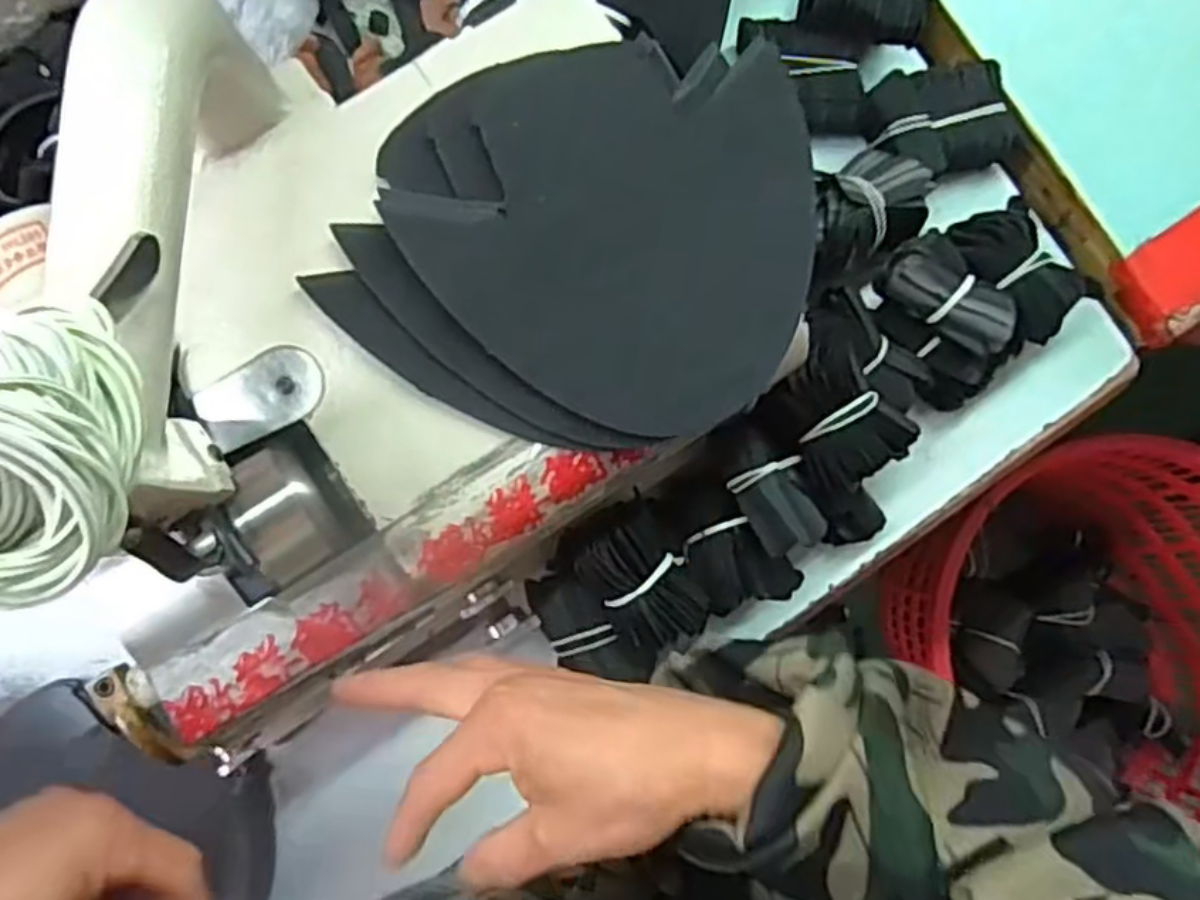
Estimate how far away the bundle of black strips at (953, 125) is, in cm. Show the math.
Endpoints: (865, 132), (1022, 132)
Actual size: about 9.9 cm
Apparent size = 1022 - 865 = 157 px
Focal length: about 880 px
Depth = focal length * actual size / apparent size = 880 * 9.9 / 157 = 55.5 cm
